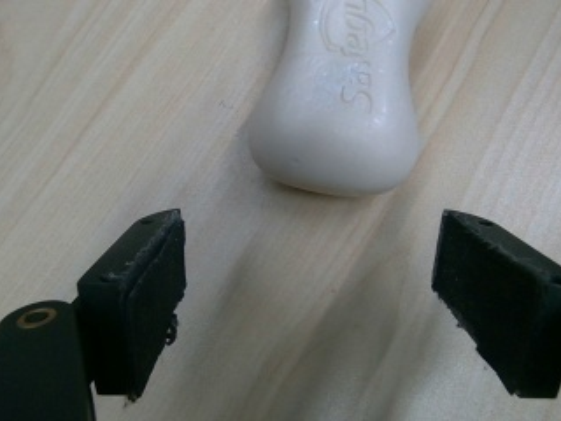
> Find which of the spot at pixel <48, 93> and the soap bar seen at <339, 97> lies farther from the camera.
spot at pixel <48, 93>
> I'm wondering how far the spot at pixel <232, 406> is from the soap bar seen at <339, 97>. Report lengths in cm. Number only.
10.1
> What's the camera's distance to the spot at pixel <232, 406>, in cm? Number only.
12.1
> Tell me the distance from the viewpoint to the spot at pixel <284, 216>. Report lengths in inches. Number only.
5.3
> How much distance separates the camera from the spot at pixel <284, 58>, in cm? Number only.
11.6
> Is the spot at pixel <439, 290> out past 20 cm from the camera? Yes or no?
no
